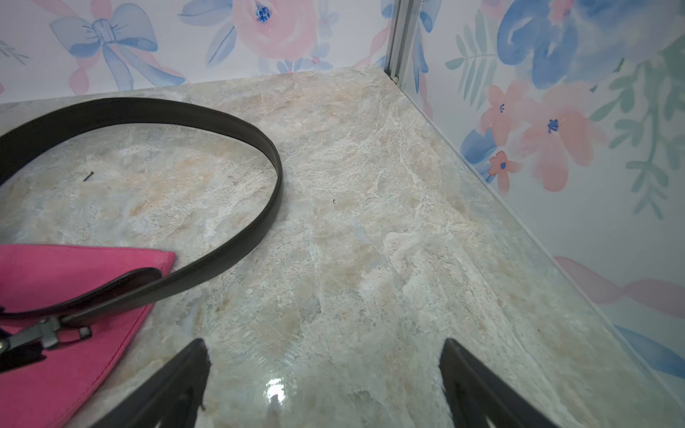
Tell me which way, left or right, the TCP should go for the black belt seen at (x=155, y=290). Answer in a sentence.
Aligning the TCP with the black belt seen at (x=155, y=290) requires a shift to the left.

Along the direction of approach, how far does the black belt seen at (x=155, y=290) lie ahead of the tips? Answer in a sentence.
The along-axis distance from the fingertips to the black belt seen at (x=155, y=290) works out to 6.4 centimeters.

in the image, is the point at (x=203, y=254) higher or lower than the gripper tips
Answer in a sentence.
The point at (x=203, y=254) is higher in the image.

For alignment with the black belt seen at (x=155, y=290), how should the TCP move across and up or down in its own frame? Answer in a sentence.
To line the gripper up with the black belt seen at (x=155, y=290) in its own frame, it should move 12.2 centimeters left and 3.2 centimeters down.

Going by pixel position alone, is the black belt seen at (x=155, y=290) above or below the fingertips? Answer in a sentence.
The black belt seen at (x=155, y=290) appears above the fingertips in the image.

